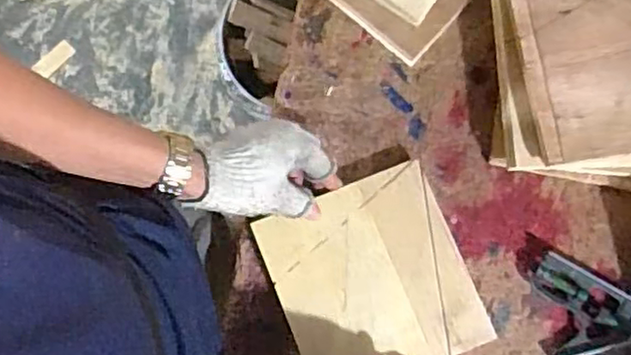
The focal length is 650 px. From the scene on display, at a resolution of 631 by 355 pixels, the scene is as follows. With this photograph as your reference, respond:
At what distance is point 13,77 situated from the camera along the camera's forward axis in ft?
1.399

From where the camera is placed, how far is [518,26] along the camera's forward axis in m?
0.576

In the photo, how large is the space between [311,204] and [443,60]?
0.198m

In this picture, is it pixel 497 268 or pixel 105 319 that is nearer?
pixel 105 319

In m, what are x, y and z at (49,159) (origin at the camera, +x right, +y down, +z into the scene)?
(-0.187, -0.013, 0.449)

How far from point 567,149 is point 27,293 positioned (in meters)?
0.440

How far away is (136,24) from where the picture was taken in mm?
1414

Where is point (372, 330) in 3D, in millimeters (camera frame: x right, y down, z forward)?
(49, 134, 565)

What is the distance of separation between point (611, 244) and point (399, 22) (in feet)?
0.917

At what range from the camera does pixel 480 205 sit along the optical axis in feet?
1.988

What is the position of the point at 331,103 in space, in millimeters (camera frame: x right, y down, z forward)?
(15, -71, 627)

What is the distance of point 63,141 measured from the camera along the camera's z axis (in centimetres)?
44.7

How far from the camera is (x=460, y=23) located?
637mm

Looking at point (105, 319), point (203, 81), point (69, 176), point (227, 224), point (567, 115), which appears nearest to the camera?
point (105, 319)

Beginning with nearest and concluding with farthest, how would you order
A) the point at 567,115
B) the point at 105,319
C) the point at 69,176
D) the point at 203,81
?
the point at 105,319, the point at 69,176, the point at 567,115, the point at 203,81

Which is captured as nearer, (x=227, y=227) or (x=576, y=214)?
(x=576, y=214)

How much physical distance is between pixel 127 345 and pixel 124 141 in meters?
0.158

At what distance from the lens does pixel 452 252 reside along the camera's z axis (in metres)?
0.575

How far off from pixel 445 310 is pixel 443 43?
0.253 m

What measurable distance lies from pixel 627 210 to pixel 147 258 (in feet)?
1.380

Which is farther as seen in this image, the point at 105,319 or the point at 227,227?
the point at 227,227

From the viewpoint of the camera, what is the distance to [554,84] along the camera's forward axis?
56.2 cm

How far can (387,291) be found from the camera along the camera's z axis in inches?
22.65
